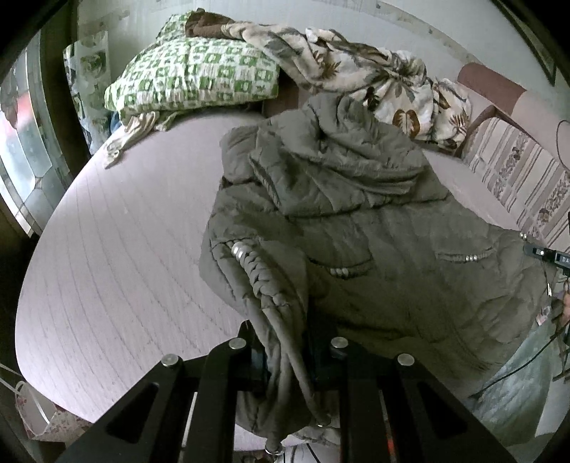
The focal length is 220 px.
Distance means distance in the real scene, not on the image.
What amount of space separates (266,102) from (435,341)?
701 mm

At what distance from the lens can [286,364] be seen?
0.252ft

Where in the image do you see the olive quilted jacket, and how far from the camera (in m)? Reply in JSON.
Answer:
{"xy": [356, 249], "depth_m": 0.259}

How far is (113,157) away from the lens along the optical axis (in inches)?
15.15

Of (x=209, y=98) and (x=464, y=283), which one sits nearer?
(x=464, y=283)

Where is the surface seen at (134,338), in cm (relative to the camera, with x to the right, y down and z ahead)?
(-16.5, 10.4, 18.3)

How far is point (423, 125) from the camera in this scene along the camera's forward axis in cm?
55.8

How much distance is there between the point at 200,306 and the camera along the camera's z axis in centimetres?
22.0

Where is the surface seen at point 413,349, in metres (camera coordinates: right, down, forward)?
(0.136, 0.111, 0.181)

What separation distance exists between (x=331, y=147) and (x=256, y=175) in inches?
5.00

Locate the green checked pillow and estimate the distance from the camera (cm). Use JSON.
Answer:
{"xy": [192, 78], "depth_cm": 40.1}

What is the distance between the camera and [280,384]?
0.073m

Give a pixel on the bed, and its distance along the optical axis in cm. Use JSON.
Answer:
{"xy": [118, 256], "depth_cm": 24.2}

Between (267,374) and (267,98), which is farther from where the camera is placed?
(267,98)

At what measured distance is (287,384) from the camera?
73 millimetres

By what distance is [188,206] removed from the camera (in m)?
0.314

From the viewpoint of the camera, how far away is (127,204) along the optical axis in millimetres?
307

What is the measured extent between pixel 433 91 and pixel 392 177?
0.737 meters

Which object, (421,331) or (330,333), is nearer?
(330,333)

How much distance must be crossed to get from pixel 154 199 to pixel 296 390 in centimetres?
35.8
